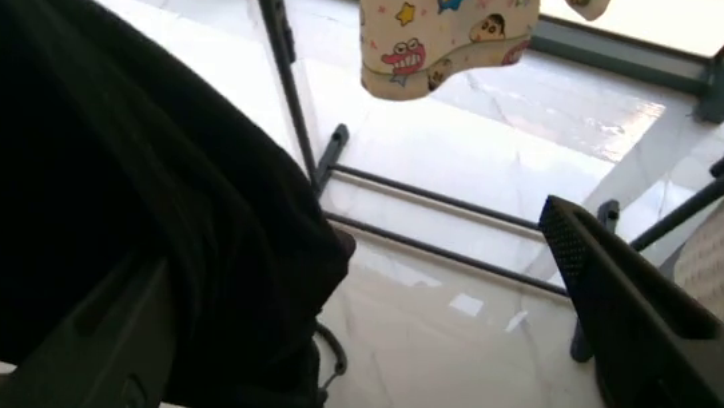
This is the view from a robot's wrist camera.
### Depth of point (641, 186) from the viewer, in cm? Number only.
117.6

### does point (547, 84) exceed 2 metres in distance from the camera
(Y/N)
N

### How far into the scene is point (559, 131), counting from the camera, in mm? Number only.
1261

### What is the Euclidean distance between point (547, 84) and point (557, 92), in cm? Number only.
4.0

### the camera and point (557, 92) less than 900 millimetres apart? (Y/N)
N

